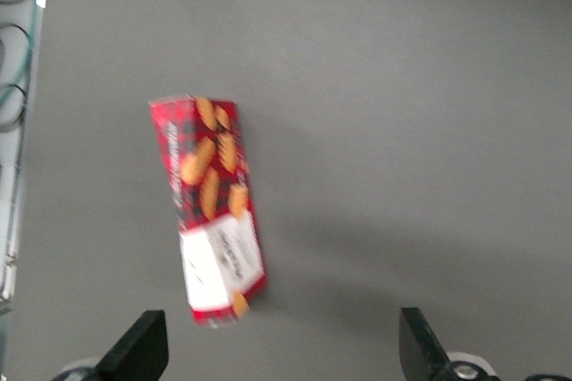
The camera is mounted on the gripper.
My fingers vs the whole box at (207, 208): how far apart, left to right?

left by 85 millimeters

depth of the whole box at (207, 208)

383 millimeters

